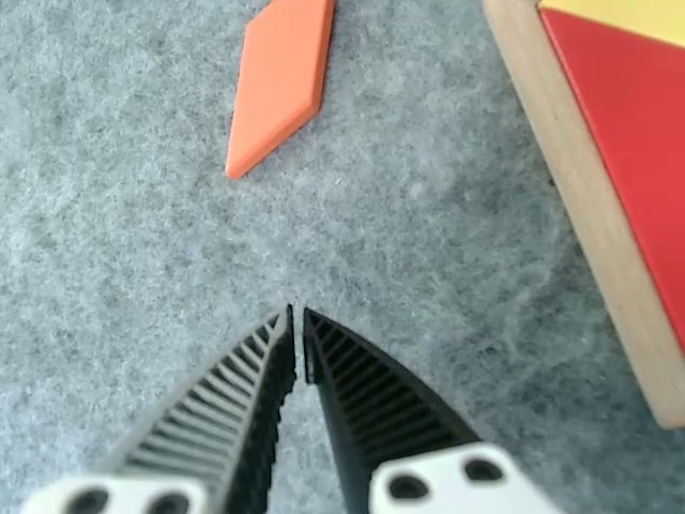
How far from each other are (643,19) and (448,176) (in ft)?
0.193

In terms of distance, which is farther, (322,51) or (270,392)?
(322,51)

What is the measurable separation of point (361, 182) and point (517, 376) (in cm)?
6.9

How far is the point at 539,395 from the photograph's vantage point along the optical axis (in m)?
0.128

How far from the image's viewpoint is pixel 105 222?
16.8cm

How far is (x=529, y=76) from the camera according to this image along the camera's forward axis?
0.124m

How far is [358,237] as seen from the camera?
14.3cm

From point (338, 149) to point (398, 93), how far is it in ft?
0.077

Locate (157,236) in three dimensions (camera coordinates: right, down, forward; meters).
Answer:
(-0.061, -0.008, 0.162)

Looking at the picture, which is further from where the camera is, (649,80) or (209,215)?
(209,215)

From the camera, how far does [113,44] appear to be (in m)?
0.169

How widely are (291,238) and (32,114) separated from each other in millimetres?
113

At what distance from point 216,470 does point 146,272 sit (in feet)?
0.323

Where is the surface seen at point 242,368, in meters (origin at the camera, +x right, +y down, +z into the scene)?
(-0.022, 0.024, 0.106)

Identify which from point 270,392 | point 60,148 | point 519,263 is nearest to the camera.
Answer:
point 270,392

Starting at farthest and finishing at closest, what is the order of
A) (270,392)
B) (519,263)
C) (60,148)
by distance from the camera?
(60,148), (519,263), (270,392)

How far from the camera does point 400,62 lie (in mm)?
141

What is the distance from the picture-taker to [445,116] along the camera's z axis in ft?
0.448

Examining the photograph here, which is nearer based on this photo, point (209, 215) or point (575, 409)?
point (575, 409)

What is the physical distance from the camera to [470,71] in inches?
5.31

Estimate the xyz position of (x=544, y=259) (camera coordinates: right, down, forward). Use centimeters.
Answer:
(5.4, 0.0, 12.9)

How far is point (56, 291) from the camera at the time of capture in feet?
0.567

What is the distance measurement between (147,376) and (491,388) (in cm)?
11.0
